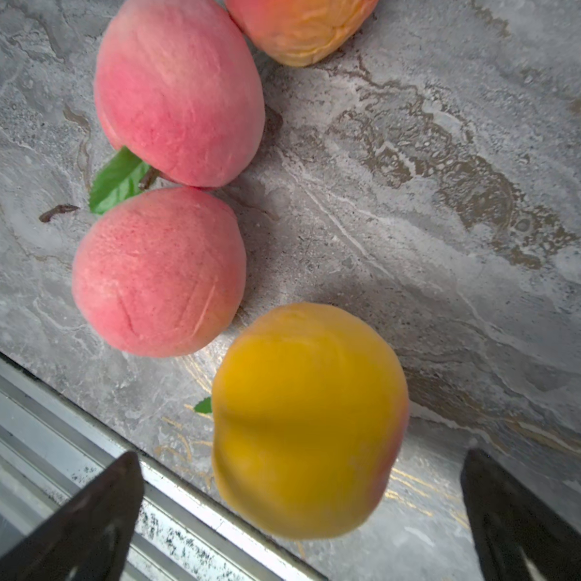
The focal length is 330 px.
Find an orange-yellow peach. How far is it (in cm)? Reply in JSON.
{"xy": [298, 31], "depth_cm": 13.5}
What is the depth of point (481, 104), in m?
0.154
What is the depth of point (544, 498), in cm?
14.1
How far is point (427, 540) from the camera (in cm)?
15.4
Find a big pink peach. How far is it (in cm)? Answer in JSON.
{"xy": [179, 103], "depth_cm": 12.1}
